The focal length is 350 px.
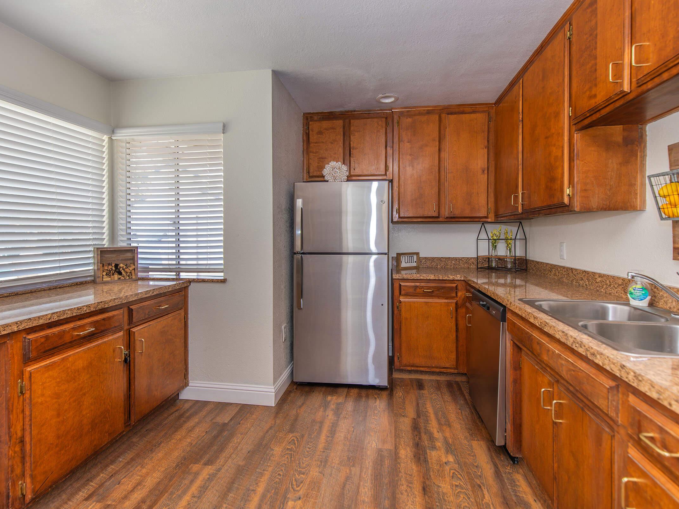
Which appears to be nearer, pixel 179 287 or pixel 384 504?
pixel 384 504

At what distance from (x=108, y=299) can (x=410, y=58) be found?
2389 millimetres

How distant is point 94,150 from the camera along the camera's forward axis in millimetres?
2592

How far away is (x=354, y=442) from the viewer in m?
2.14

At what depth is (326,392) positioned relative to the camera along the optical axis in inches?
113

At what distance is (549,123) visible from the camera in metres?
2.06

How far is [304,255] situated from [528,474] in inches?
77.4

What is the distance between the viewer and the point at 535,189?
7.45 ft

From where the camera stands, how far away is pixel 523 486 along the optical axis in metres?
1.76

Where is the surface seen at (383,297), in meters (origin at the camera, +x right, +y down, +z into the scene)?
(0.35, 0.35, 2.85)

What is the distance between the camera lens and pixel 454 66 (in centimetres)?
251

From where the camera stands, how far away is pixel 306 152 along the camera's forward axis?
3.40 meters

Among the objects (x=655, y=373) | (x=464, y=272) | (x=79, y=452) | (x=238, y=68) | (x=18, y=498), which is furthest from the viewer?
(x=464, y=272)

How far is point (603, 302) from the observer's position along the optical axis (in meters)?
1.75

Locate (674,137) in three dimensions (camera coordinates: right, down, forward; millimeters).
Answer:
(1470, -516, 1604)

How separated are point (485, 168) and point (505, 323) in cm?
177

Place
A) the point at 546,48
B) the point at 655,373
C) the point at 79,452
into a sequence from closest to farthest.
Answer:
the point at 655,373
the point at 79,452
the point at 546,48

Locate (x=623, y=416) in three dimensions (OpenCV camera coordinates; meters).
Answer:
(0.81, 0.46, 1.03)

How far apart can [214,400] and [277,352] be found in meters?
0.59

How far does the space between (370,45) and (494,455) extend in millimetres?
2544

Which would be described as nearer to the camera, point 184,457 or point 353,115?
point 184,457

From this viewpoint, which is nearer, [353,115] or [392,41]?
[392,41]

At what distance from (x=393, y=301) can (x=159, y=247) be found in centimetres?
198
